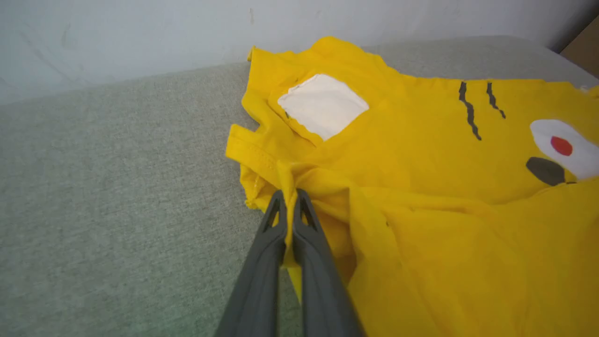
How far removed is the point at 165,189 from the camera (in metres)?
0.136

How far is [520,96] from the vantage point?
226 mm

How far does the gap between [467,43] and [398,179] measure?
1.009 ft

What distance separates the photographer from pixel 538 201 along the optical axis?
0.458 feet

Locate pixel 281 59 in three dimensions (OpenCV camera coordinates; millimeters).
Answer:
(-16, -96, 217)

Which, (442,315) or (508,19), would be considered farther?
(508,19)

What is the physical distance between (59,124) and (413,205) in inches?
10.02

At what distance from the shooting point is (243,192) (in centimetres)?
13.8

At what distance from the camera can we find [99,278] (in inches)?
4.10

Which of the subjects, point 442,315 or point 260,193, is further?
point 260,193

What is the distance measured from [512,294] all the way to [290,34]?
1.297 ft

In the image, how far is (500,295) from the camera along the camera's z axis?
10.2 cm

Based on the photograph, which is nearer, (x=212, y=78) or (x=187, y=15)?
(x=212, y=78)

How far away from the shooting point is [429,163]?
6.21 inches

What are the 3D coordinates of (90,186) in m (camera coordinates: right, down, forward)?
(-0.124, 0.015, 0.134)

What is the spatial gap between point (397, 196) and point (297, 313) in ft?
0.256

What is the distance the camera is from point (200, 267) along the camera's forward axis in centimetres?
11.1

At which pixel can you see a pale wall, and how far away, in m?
(140, 32), 0.290 m
